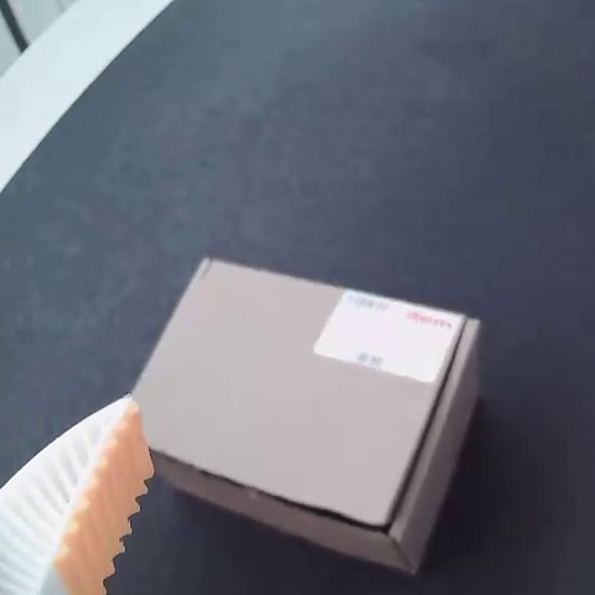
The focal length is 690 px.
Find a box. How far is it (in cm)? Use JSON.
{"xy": [306, 405], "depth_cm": 34.4}
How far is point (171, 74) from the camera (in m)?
0.700
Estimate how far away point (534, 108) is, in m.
0.588
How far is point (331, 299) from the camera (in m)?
0.383
